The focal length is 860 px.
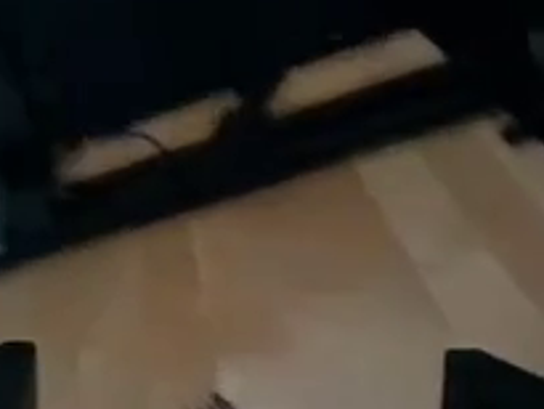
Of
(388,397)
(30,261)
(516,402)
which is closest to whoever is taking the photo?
(516,402)

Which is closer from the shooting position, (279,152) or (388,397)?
(388,397)

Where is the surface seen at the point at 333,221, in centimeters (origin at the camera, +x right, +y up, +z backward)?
(3.9, -1.2, -60.6)

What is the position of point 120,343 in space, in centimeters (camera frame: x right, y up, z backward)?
(-9.9, -9.1, -54.9)

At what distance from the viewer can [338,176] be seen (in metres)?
0.654

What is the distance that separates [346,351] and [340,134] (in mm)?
221

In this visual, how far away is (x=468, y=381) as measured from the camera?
0.100 m

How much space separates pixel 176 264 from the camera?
0.608 m

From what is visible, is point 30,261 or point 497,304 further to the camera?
point 30,261

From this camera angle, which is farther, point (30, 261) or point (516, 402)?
point (30, 261)

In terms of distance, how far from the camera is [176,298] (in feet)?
1.885

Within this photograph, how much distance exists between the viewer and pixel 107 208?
659 mm

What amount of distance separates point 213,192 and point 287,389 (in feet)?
0.725

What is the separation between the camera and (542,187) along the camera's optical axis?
1.899ft

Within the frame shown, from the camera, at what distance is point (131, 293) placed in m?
0.592

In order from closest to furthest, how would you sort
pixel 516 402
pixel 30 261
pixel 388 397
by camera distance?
pixel 516 402 → pixel 388 397 → pixel 30 261

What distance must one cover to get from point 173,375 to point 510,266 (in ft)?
0.676

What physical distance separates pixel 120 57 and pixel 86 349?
518 mm

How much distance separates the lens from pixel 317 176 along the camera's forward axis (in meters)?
0.662

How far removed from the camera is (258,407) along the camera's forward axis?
1.552 feet

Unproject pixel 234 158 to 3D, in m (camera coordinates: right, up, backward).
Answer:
(-0.031, 0.036, -0.673)

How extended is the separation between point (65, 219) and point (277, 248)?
0.179 m
